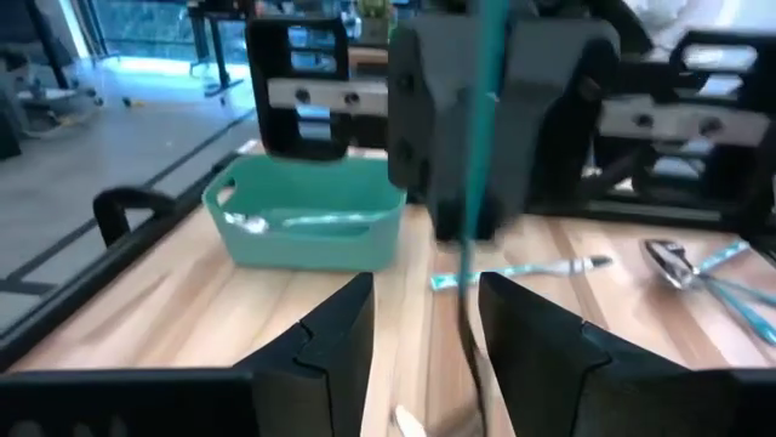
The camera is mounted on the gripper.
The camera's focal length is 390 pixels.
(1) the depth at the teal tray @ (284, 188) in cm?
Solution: 49.1 cm
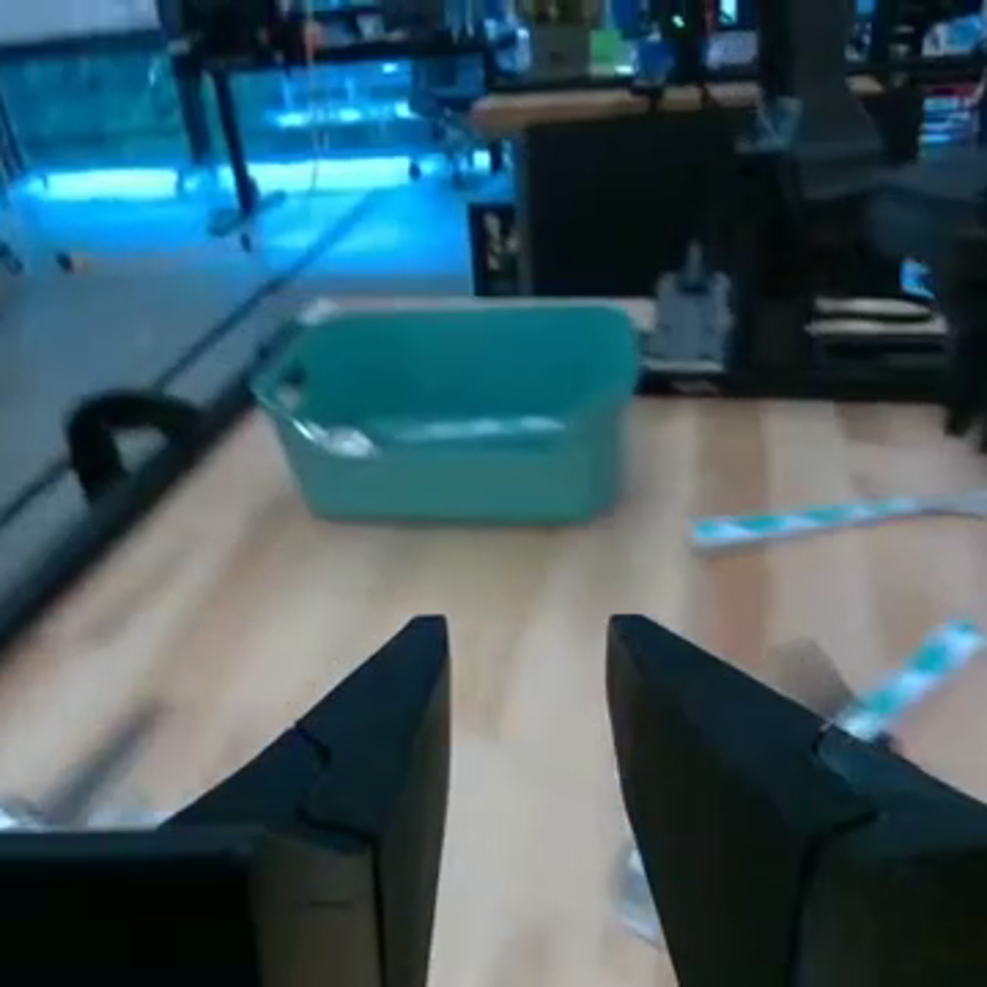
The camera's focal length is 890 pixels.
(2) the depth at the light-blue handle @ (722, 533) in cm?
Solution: 45.2 cm
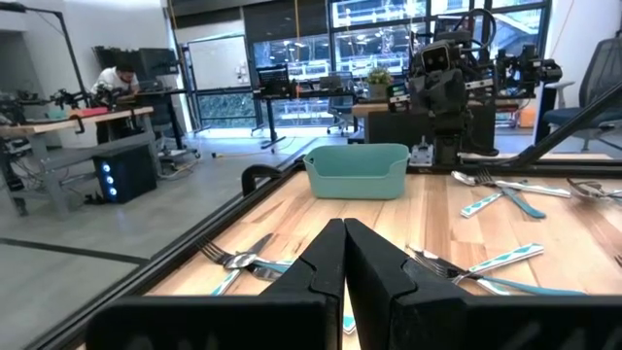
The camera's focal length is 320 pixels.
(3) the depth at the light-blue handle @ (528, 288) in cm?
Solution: 33.8 cm
